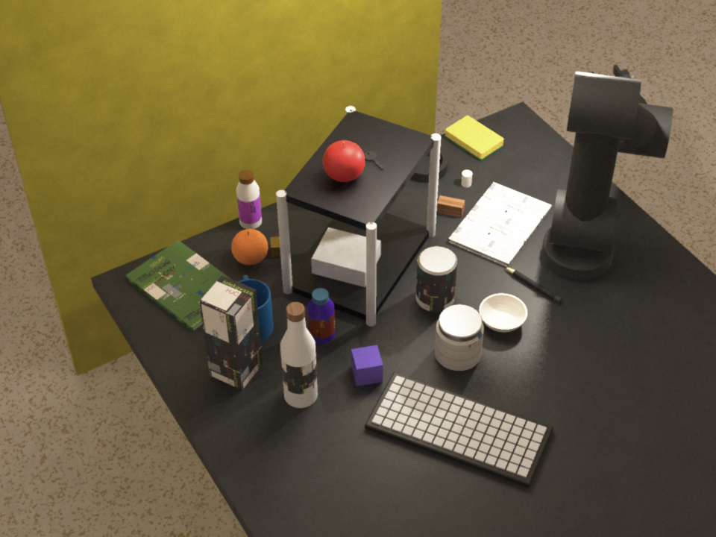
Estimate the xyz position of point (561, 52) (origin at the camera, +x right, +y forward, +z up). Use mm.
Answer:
(670, 3998, 709)

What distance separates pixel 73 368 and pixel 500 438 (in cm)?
139.3

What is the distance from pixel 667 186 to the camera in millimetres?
3551

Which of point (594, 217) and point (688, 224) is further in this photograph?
point (688, 224)

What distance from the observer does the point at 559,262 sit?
2357 mm

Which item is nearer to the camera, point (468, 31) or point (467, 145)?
point (467, 145)

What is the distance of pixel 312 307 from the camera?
220.7cm

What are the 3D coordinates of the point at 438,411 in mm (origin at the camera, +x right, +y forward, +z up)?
(140, 2132, -250)

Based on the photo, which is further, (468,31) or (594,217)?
(468,31)

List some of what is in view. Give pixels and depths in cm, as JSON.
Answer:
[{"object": "box", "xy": [342, 256], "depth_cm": 233.4}, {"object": "block", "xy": [450, 206], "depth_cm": 247.7}]

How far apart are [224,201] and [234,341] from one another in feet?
3.020

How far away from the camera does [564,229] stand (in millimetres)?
2305

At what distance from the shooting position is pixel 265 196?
119.06 inches

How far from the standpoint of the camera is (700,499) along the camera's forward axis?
2.025 metres

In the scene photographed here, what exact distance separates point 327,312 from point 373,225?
0.656ft

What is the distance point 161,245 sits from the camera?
2.939 metres

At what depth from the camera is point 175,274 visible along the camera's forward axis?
2372mm

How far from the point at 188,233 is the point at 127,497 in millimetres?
643
